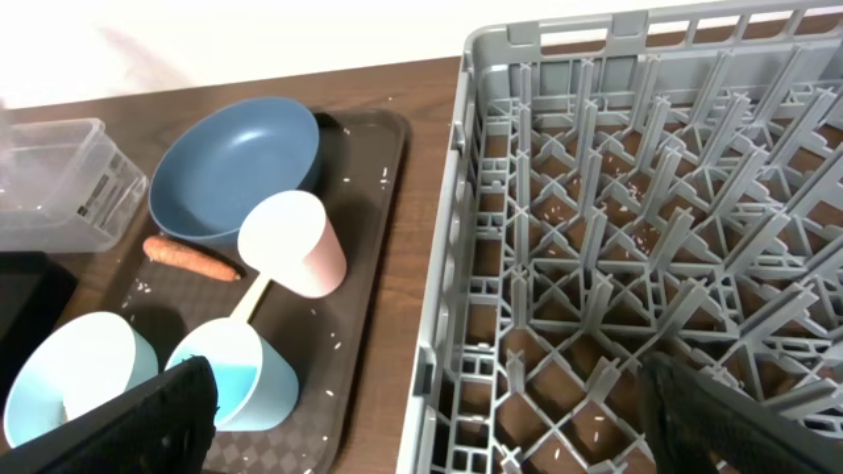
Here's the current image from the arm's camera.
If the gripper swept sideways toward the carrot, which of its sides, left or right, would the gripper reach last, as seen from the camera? Left.
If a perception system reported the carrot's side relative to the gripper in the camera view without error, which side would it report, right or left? Left.
